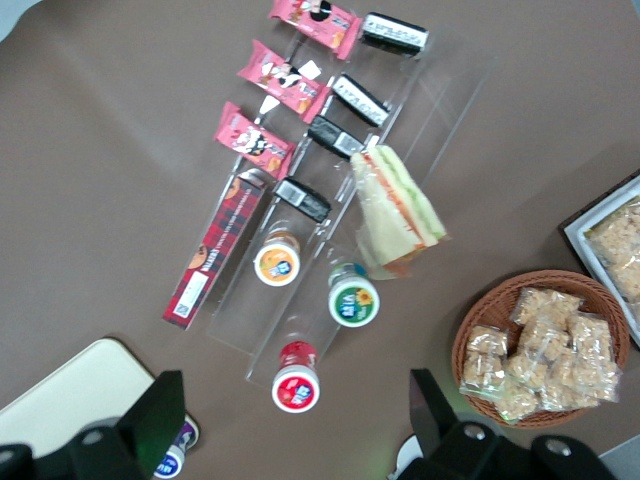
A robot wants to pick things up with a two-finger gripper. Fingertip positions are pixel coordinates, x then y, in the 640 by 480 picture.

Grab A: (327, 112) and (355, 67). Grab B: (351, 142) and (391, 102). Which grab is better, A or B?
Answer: A

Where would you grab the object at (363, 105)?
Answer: [[345, 120], [370, 86]]

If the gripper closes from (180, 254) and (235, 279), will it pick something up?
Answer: Yes

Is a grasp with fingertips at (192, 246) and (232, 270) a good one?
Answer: Yes

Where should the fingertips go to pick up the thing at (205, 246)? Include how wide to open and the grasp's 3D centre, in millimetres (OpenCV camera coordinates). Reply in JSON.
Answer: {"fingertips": [[197, 240], [235, 261]], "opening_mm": 62, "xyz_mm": [-157, 16, 563]}

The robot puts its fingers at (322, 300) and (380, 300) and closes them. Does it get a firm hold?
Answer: Yes

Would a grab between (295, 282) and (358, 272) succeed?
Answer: No

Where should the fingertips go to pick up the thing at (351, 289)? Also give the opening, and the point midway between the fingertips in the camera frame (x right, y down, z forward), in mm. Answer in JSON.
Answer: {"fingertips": [[321, 300], [383, 287]], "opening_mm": 74, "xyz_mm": [33, 63, 454]}

